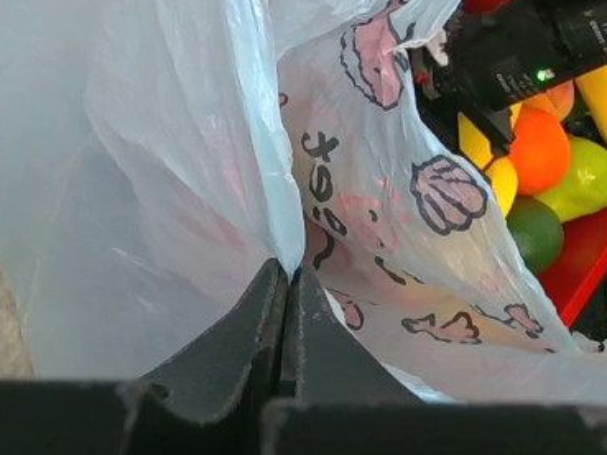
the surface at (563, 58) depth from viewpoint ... 0.340 metres
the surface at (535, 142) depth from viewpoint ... 0.522 metres
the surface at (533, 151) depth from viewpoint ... 0.522 metres
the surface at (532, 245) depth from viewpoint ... 0.509 metres
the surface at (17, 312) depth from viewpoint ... 0.369 metres
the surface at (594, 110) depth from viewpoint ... 0.586 metres
